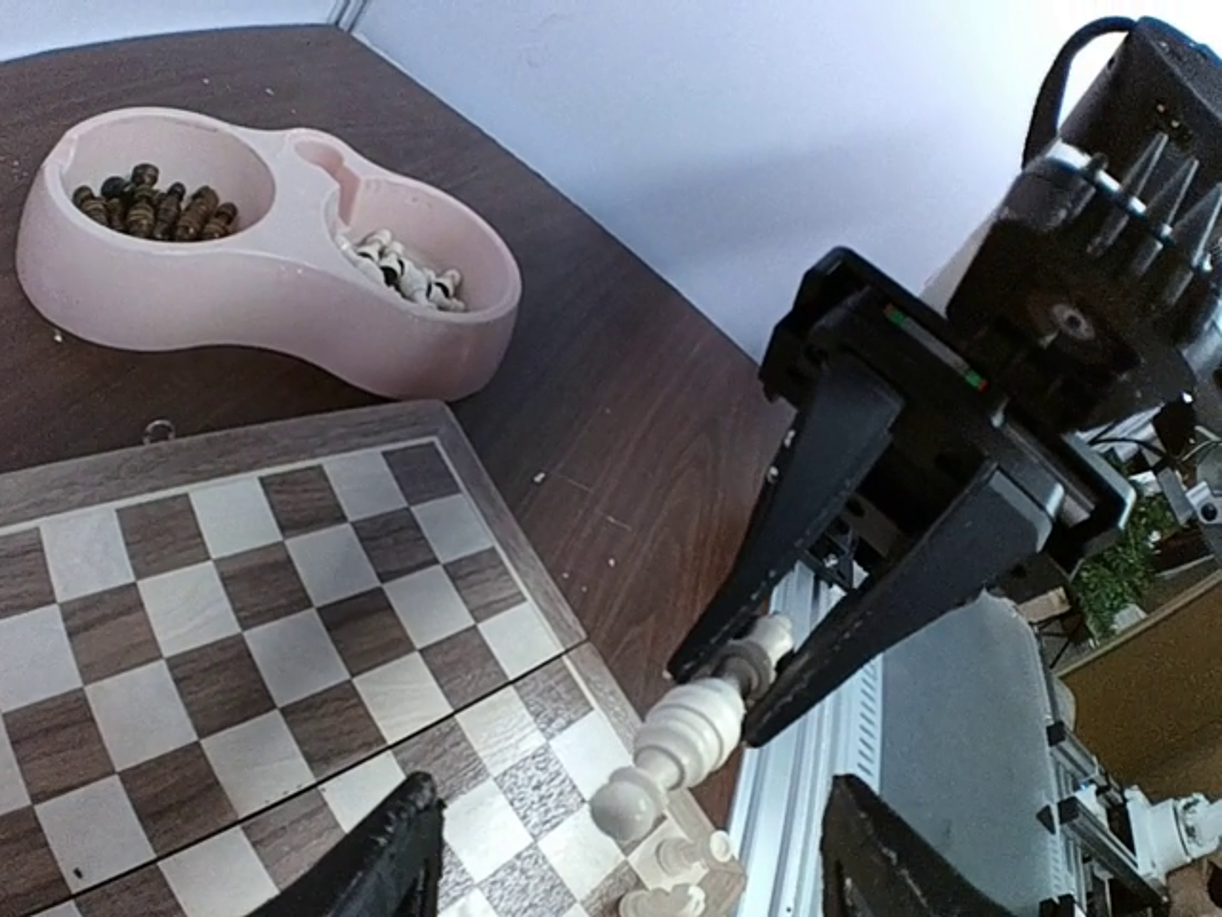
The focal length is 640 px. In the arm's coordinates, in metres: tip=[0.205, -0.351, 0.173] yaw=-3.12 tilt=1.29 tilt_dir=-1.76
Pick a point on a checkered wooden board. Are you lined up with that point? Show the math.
Checkered wooden board: at (222, 644)
Spot straight below the gripper: (617, 818)
Error right in the image: about -0.077 m
Error up in the image: about 0.062 m
Image right, in the arm's axes = (cos(yaw), sin(yaw)) = (cos(-3.12), sin(-3.12)) = (-1.000, -0.022)
Image up, in the arm's axes = (-sin(yaw), cos(yaw)) = (0.022, -1.000)
Move = error right * image right + error up * image up = -0.077 * (-1.000, -0.022) + 0.062 * (0.022, -1.000) = (0.078, -0.060) m
Goal = tip + move = (0.205, -0.351) + (0.078, -0.060) = (0.283, -0.411) m
Distance to move = sqrt(0.078^2 + (-0.060)^2) = 0.098 m
Lined up (within 0.02 m)? 0.098 >= 0.02, so no
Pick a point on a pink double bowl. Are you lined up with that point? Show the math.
Pink double bowl: at (277, 287)
Spot straight below the gripper: (617, 818)
Error right in the image: about -0.131 m
Error up in the image: about 0.229 m
Image right, in the arm's axes = (cos(yaw), sin(yaw)) = (cos(-3.12), sin(-3.12)) = (-1.000, -0.022)
Image up, in the arm's axes = (-sin(yaw), cos(yaw)) = (0.022, -1.000)
Move = error right * image right + error up * image up = -0.131 * (-1.000, -0.022) + 0.229 * (0.022, -1.000) = (0.136, -0.226) m
Goal = tip + move = (0.205, -0.351) + (0.136, -0.226) = (0.341, -0.577) m
Distance to move = sqrt(0.136^2 + (-0.226)^2) = 0.264 m
Lined up (within 0.02 m)? 0.264 >= 0.02, so no
